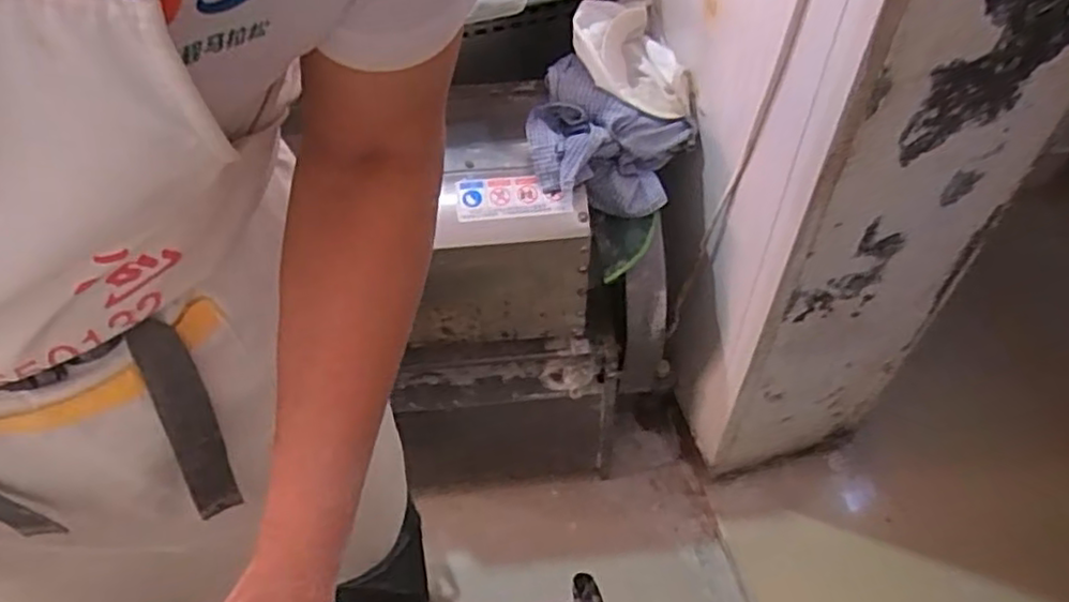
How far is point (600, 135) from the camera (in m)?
0.889
